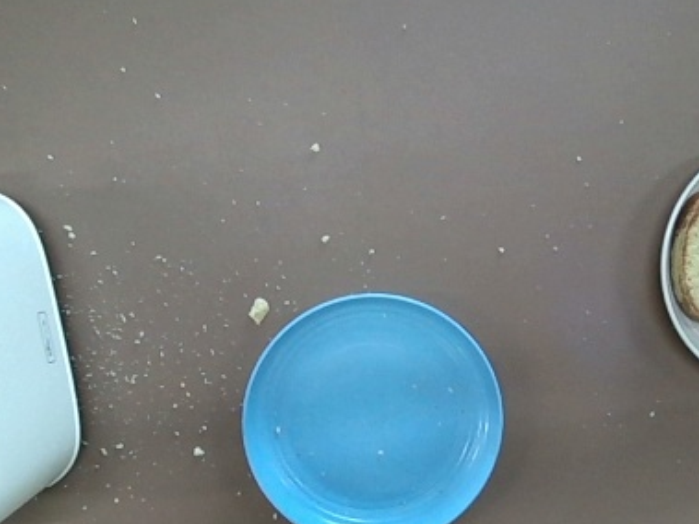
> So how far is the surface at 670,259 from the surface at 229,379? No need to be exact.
36 cm
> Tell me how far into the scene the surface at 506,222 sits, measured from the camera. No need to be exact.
56 cm
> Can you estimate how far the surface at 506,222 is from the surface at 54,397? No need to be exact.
36 cm
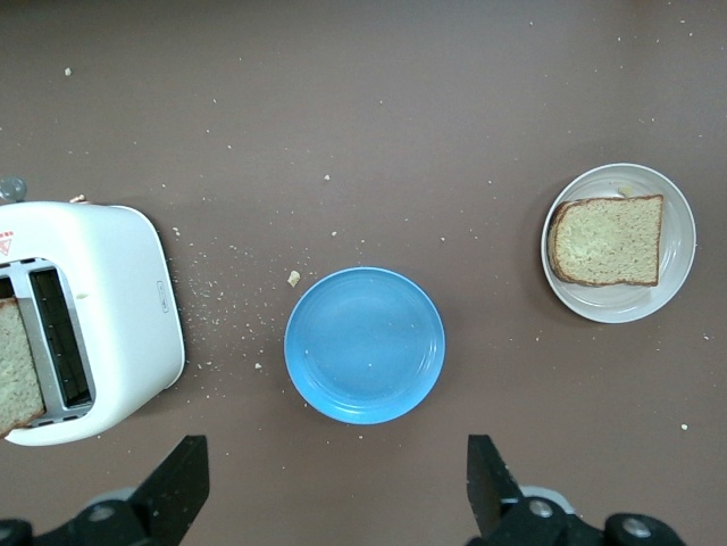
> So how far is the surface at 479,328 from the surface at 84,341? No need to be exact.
44 cm
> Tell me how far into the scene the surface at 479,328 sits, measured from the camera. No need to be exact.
57 cm
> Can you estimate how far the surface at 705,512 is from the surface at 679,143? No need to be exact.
50 cm
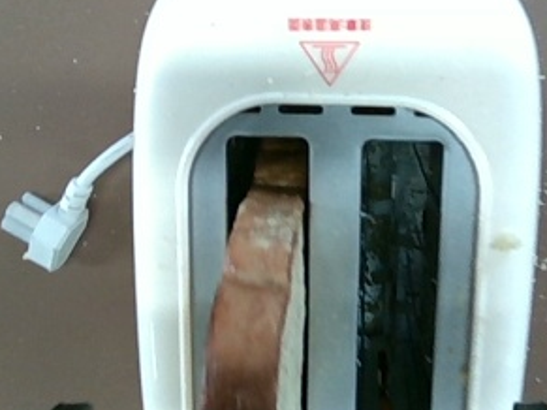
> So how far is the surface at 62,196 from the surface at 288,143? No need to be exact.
20 cm
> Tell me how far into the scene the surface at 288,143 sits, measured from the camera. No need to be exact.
23 cm
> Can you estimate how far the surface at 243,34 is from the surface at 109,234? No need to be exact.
22 cm
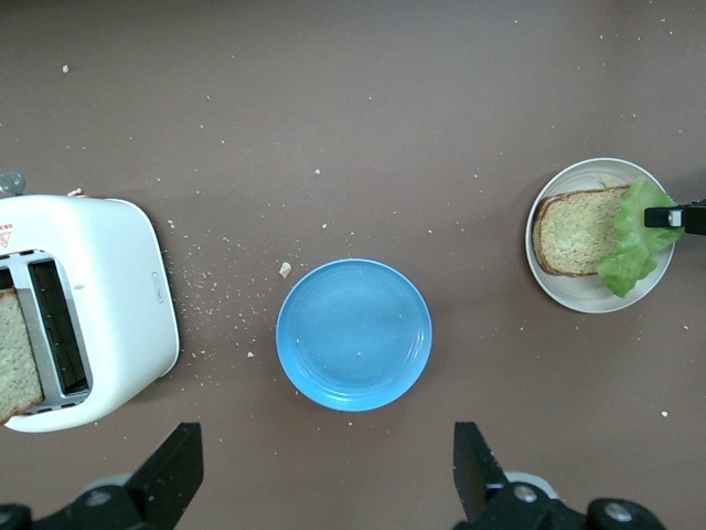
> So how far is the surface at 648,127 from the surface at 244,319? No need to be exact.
58 cm
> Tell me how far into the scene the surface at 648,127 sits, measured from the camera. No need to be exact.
55 cm
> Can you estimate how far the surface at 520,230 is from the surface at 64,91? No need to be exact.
60 cm
